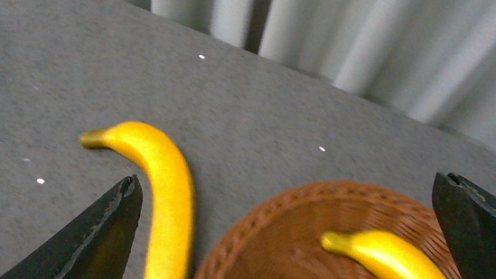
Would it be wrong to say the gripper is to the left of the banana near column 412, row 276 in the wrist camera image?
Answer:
no
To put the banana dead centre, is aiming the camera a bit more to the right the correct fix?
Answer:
yes
